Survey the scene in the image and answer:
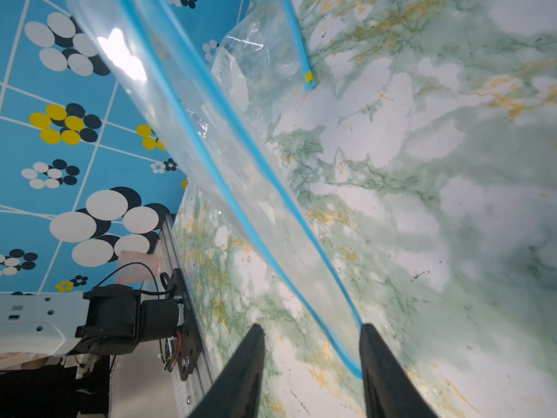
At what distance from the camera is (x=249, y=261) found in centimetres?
31.7

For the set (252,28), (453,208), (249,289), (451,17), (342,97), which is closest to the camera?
(453,208)

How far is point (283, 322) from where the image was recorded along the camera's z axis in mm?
250

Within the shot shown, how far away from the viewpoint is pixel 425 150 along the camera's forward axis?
0.168m

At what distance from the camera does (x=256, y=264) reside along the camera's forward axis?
304mm

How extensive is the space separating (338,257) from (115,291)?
1.173ft

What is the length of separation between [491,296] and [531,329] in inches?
0.82

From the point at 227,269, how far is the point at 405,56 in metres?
0.327

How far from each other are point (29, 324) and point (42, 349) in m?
0.033

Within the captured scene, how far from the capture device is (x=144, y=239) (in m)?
0.694

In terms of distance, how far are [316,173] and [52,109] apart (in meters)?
0.545

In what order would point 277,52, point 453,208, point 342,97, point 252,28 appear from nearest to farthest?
point 453,208
point 342,97
point 277,52
point 252,28

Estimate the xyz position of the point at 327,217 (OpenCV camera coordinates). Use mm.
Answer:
(50, 8, 230)

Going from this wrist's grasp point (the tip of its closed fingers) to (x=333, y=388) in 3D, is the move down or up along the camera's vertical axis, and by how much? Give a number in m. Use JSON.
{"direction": "down", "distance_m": 0.090}

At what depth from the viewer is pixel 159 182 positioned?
0.640 m

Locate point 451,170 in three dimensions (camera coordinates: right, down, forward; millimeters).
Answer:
(123, -25, 152)

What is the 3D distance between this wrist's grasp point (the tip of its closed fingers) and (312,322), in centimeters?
13.7

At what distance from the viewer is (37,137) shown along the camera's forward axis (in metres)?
0.505

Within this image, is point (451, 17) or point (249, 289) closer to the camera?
point (451, 17)

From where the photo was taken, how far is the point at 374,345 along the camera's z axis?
7.7cm

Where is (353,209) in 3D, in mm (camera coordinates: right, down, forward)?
(70, 1, 208)

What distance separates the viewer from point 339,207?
8.67 inches

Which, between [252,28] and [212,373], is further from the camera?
[252,28]

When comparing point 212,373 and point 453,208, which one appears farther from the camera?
point 212,373

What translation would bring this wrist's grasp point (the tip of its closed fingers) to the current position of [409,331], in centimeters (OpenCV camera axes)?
(8.0, 3.1, 6.1)

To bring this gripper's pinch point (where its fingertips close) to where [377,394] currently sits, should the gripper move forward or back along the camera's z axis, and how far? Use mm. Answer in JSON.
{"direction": "back", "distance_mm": 26}

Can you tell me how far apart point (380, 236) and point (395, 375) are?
0.432 feet
